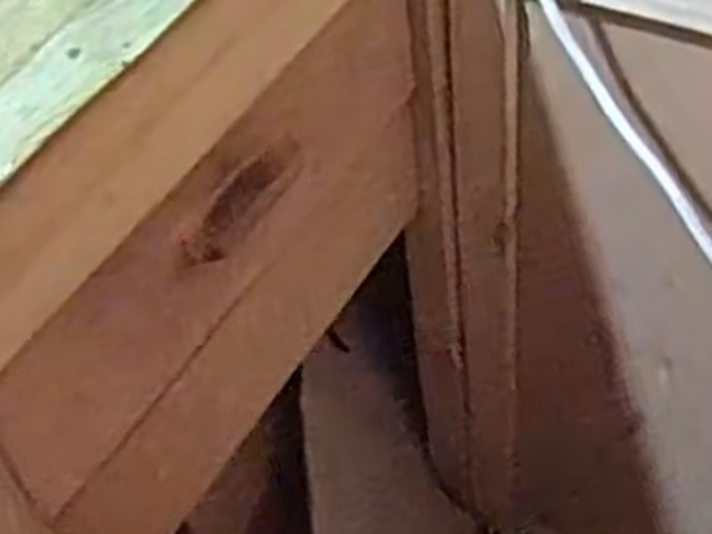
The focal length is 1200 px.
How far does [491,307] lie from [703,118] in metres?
0.317

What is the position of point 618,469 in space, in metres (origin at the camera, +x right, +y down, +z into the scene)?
(0.261, 0.202, 1.177)

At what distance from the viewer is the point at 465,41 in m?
0.868

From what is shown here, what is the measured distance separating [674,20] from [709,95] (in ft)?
0.220

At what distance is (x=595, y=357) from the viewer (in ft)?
3.528

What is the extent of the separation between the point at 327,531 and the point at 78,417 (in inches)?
17.07

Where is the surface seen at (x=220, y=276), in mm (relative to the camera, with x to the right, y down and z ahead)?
(-85, 6, 769)

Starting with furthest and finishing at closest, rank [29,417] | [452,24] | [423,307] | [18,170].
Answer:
[423,307] → [452,24] → [29,417] → [18,170]

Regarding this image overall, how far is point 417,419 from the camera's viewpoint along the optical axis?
50.16 inches

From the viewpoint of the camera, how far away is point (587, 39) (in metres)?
0.821

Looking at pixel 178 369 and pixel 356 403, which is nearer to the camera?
pixel 178 369

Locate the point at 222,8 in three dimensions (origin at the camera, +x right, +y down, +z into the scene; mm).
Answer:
(-69, -136, 644)

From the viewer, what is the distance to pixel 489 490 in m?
1.302

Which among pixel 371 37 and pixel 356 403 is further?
pixel 356 403

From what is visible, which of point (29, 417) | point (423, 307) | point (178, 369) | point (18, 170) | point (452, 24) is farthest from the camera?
point (423, 307)

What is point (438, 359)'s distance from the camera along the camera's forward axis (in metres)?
1.158

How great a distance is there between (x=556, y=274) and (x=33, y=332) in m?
0.528

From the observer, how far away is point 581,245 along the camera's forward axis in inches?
38.67

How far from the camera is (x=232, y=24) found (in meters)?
0.652

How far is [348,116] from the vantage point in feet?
2.707

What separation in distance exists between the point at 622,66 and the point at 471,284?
0.979ft

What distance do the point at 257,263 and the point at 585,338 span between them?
1.256 feet
